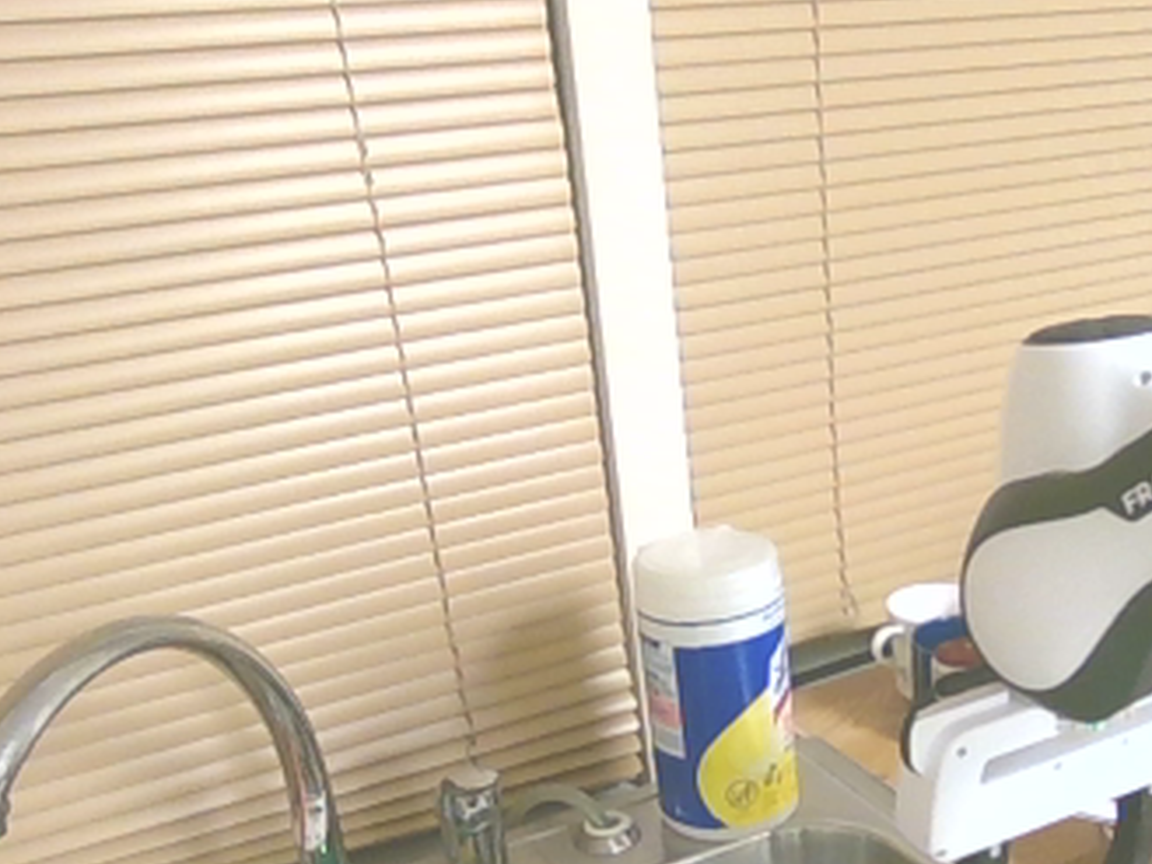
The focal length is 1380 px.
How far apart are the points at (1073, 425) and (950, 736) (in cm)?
15.8
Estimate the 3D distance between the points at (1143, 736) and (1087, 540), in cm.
24.9
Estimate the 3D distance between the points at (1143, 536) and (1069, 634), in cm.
5.0
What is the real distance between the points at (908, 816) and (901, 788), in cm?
1.4
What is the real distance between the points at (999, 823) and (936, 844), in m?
0.037
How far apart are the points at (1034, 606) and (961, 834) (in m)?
0.199
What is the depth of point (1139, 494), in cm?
48.8
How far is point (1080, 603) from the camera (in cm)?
51.4
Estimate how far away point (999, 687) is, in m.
0.687
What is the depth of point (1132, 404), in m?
0.603
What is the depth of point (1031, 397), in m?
0.626
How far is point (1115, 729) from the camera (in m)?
0.719
